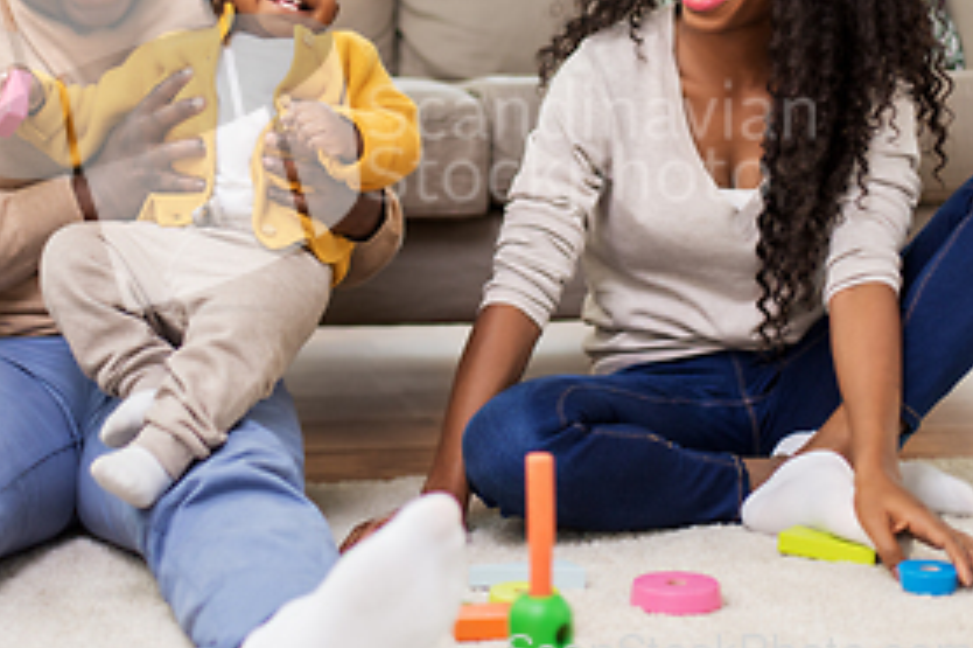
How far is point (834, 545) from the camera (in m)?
1.266
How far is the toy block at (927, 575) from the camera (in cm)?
116.8
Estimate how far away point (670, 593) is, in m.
1.169
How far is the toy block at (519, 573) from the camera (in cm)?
124.1
